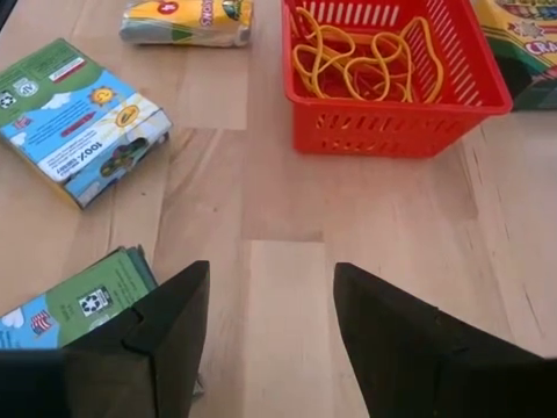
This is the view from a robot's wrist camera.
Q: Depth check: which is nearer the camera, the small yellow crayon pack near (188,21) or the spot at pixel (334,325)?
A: spot at pixel (334,325)
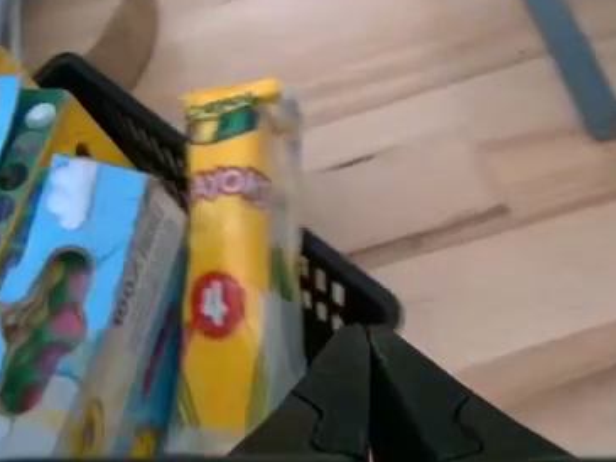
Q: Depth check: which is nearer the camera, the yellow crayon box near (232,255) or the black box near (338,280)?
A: yellow crayon box
